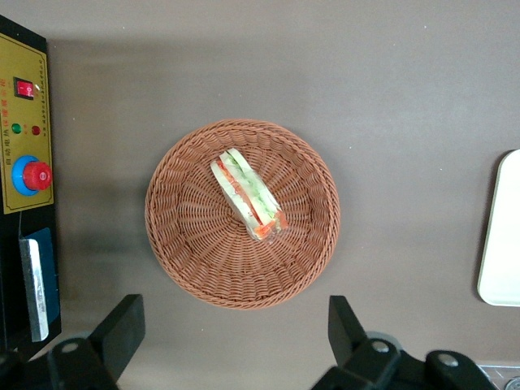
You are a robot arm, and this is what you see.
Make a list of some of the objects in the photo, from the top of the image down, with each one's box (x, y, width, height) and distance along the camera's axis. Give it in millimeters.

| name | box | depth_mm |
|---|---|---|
| black yellow control box | [0, 16, 61, 342] | 434 |
| round wicker basket | [145, 119, 195, 191] | 528 |
| wrapped sandwich | [211, 149, 77, 91] | 400 |
| white plastic tray | [478, 150, 42, 156] | 537 |

